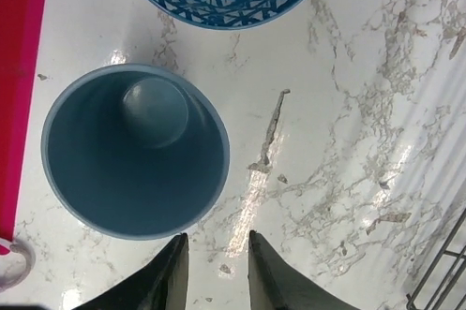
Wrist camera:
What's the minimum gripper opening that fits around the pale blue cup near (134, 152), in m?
I'd say 0.077m.
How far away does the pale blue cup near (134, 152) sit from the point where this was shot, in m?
Close to 0.248m.
